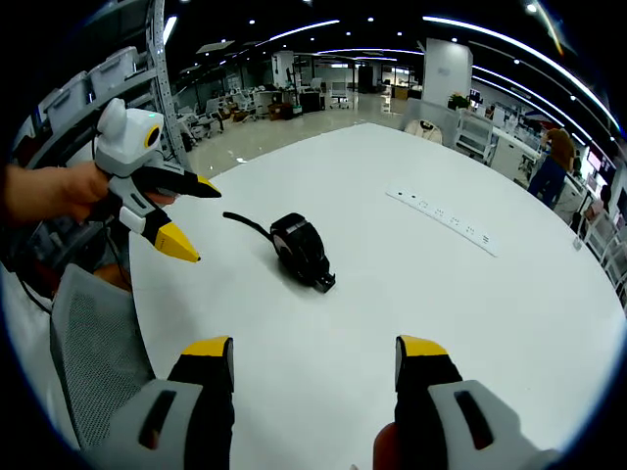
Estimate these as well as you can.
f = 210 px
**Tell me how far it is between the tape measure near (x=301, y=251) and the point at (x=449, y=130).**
152.1 cm

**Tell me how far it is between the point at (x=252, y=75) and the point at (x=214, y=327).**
641.6 cm

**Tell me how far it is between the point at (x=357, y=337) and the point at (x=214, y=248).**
29.1 cm

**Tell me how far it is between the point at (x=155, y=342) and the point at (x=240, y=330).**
15.5 cm

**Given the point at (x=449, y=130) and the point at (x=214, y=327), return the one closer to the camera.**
The point at (x=214, y=327)

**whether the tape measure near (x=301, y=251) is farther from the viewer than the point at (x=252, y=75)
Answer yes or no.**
No

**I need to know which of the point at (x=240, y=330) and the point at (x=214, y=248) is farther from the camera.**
The point at (x=214, y=248)

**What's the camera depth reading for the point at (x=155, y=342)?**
21.9 cm

